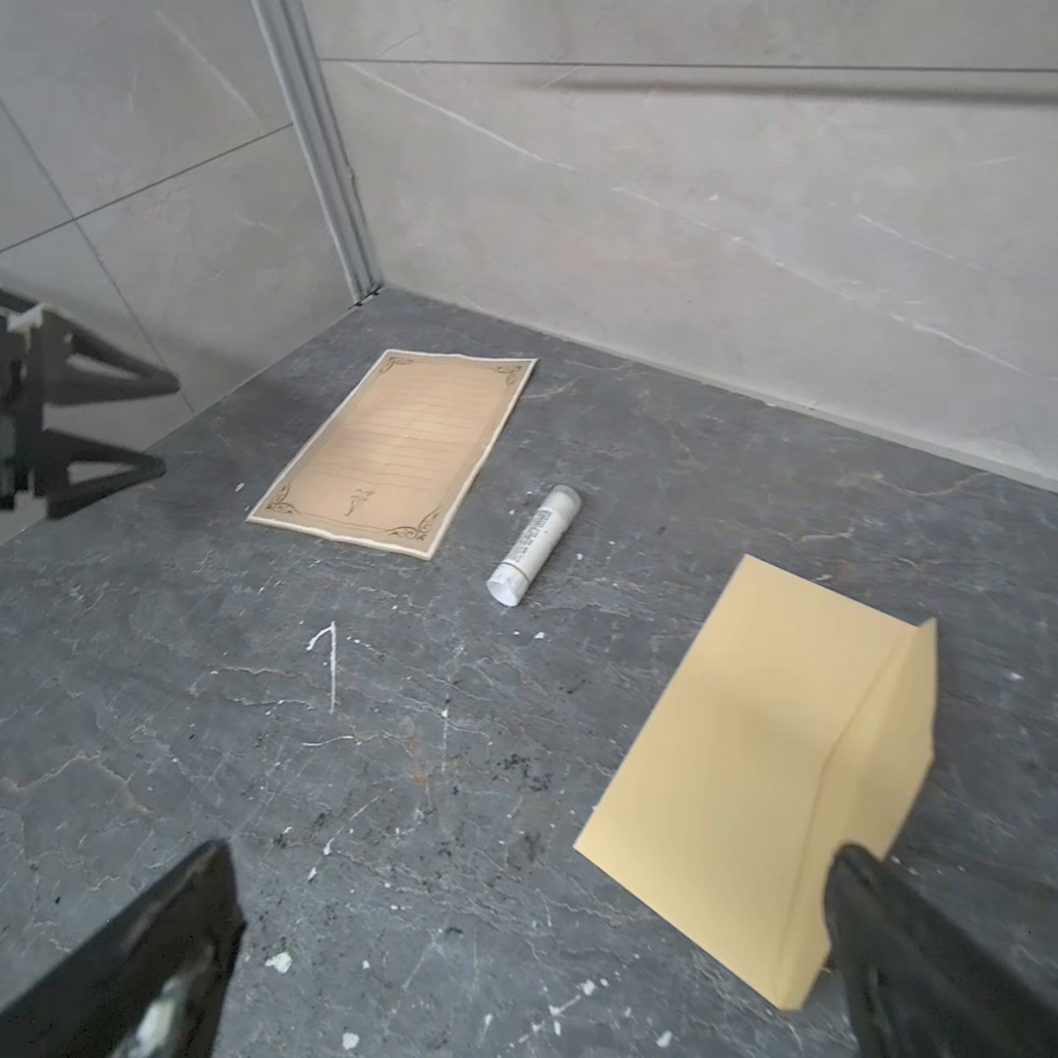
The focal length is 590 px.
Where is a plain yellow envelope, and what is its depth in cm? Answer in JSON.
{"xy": [778, 758], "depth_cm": 32.8}
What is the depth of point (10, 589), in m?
0.507
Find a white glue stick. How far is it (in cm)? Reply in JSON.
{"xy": [514, 575], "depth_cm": 40.9}
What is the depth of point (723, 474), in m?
0.475
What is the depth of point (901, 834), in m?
0.297
